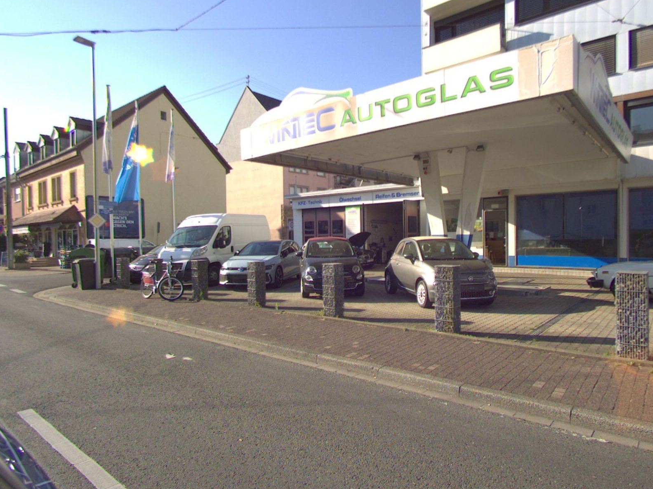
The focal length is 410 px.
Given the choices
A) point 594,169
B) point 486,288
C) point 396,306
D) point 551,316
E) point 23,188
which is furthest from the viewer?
point 23,188

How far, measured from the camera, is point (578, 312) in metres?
7.83

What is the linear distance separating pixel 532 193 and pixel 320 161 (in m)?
8.72

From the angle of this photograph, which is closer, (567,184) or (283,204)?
(567,184)

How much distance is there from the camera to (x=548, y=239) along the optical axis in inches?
610

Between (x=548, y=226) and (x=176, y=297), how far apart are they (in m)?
13.4

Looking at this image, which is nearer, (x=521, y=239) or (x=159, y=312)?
(x=159, y=312)

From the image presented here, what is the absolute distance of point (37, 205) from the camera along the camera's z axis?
34600 millimetres

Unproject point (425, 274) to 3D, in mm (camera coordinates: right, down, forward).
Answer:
(2037, 598, 8427)

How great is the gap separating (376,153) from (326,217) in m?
11.6

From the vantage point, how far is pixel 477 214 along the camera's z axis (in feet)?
38.1

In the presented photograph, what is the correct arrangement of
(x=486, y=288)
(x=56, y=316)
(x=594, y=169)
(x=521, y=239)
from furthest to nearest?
(x=521, y=239)
(x=594, y=169)
(x=56, y=316)
(x=486, y=288)

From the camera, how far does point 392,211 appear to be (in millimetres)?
25023

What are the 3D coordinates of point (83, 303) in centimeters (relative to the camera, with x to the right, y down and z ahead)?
(-653, 155, 1129)

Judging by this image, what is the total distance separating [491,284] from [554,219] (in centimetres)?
903

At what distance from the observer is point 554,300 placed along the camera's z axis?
926cm

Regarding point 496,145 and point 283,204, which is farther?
point 283,204

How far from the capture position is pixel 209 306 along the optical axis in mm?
9902

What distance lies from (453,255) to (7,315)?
10488mm

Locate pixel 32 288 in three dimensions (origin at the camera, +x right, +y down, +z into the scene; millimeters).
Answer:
(-12060, 1752, 17280)

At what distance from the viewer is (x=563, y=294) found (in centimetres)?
1005

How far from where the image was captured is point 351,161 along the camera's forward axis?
1350 cm

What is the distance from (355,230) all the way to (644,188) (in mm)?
12680
